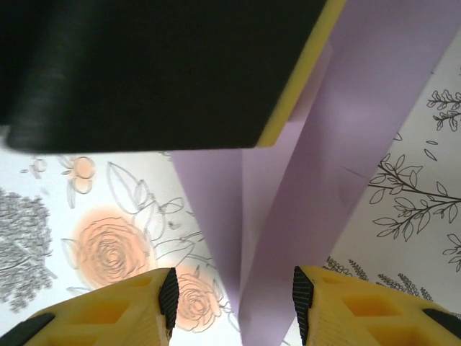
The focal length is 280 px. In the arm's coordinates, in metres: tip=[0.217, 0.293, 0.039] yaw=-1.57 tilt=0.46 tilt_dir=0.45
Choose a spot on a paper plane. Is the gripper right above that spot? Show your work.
Paper plane: at (288, 216)
Where the gripper would land: (248, 255)
Gap right in the image ≈ 0.016 m
Gap up in the image ≈ 0.017 m
Image right, in the arm's axes = (cos(yaw), sin(yaw)) = (cos(-1.57), sin(-1.57)) = (0.001, -1.000)
Image up, in the arm's axes = (-sin(yaw), cos(yaw)) = (1.000, 0.001)
Move = gap right * image right + gap up * image up = 0.016 * (0.001, -1.000) + 0.017 * (1.000, 0.001) = (0.017, -0.016) m
New position = tip + move = (0.217, 0.293) + (0.017, -0.016) = (0.234, 0.277) m
Distance to move = sqrt(0.017^2 + (-0.016)^2) = 0.023 m
Lined up (within 0.02 m)? 0.023 >= 0.02, so no
